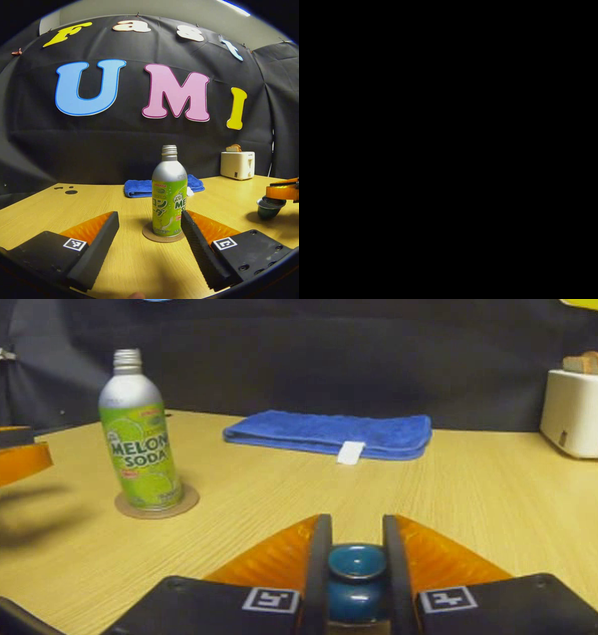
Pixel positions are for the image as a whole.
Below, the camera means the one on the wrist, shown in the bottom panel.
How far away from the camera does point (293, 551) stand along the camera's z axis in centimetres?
11.7

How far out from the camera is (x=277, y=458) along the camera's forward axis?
1.441 ft

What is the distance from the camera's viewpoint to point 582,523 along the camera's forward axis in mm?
192

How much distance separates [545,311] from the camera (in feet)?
1.062

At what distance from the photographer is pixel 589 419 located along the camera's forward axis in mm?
271

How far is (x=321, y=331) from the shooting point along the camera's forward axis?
1.644ft

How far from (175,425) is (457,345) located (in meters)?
0.578

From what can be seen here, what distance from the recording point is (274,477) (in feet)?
1.246

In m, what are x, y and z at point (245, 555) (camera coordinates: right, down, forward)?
(-0.022, 0.040, 0.113)

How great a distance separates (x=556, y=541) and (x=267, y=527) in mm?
263

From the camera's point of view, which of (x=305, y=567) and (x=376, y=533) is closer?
(x=305, y=567)

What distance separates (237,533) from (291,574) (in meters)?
0.173

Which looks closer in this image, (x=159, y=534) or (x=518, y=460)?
(x=159, y=534)

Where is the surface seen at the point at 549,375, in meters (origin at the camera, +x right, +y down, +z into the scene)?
(0.453, -0.171, 0.386)

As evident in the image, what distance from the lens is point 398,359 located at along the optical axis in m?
0.493

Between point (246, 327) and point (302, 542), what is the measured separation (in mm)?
544

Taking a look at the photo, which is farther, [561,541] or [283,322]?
[283,322]

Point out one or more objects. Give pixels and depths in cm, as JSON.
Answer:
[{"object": "blue lid knob", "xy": [356, 571], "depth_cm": 10.9}, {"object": "white toaster", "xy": [593, 411], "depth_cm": 26.1}, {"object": "folded blue towel", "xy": [327, 432], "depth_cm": 50.1}, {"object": "bottle", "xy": [141, 441], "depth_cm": 25.0}, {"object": "wooden table", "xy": [514, 522], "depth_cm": 23.2}]
